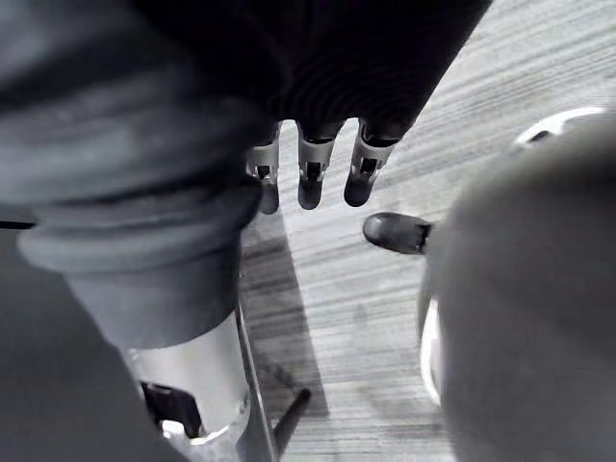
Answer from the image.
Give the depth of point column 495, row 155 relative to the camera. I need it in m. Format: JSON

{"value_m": 0.478}

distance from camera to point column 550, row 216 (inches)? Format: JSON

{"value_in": 4.7}

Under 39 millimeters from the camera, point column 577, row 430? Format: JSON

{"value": false}

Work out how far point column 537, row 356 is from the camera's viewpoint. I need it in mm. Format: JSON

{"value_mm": 104}

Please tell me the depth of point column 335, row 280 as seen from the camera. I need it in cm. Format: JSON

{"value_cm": 58.1}

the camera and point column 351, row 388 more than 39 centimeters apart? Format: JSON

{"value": true}

